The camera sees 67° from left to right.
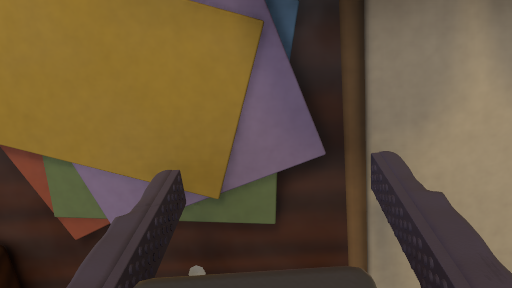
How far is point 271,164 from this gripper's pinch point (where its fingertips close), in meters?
0.023

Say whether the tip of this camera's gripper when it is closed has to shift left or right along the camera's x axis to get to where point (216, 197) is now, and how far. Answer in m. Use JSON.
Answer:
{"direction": "left", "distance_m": 0.028}

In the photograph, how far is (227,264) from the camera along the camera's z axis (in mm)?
224

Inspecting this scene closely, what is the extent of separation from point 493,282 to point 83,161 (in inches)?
6.94

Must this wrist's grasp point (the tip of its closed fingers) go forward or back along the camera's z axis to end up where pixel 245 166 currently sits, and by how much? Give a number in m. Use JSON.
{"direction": "forward", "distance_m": 0.024}

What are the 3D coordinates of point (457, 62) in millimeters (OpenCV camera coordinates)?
(88, -36, 169)

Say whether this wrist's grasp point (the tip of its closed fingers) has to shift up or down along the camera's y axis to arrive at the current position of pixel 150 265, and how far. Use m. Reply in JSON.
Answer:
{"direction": "down", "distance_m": 0.024}

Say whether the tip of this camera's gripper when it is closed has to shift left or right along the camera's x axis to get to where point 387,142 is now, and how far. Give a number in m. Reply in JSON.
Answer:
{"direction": "right", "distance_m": 0.054}

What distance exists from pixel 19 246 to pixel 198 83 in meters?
0.151

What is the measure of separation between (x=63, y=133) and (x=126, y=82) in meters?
0.042

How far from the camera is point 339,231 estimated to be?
21.3cm

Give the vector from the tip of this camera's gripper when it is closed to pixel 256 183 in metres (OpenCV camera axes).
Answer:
(-0.008, 0.005, 0.029)

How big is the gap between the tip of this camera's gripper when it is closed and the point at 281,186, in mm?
38

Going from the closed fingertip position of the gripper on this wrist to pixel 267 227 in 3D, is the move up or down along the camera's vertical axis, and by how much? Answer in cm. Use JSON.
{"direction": "down", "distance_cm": 3.1}

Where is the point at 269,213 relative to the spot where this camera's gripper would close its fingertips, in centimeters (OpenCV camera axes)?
(-0.1, 2.1, 3.5)

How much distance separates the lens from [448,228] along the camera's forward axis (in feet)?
0.344

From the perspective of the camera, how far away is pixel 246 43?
16.9 centimetres

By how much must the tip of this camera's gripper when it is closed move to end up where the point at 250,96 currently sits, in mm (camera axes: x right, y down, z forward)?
(-11, -37, 11)

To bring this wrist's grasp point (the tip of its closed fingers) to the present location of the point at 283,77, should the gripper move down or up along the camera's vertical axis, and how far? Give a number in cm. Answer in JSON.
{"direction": "up", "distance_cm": 4.5}

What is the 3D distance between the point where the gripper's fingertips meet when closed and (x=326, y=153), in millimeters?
42
